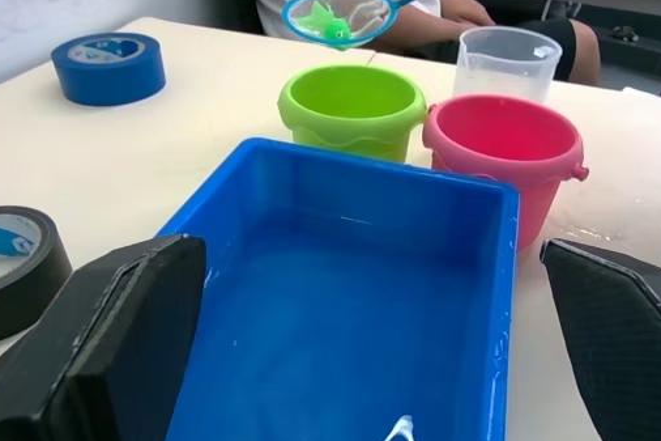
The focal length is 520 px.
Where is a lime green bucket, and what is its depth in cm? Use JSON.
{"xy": [375, 104], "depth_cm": 43.5}
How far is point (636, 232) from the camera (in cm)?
41.2
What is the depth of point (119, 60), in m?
0.55
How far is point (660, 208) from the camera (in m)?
0.44
